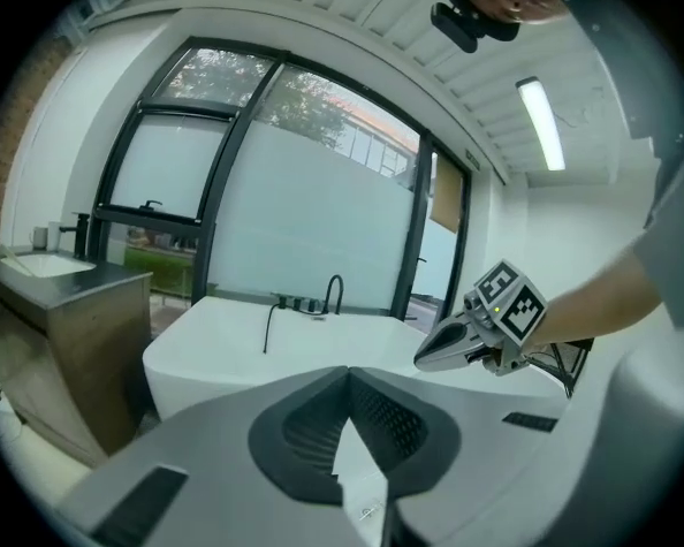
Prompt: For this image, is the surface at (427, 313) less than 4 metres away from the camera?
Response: yes

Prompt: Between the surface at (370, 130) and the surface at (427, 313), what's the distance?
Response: 2.30 metres

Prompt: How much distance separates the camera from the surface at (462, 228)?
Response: 2.24 metres

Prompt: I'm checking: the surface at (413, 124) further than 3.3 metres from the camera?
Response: no

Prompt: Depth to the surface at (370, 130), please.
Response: 1.55 metres

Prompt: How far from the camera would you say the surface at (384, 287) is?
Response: 1.80 metres

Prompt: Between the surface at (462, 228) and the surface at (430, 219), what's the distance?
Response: 0.76 metres

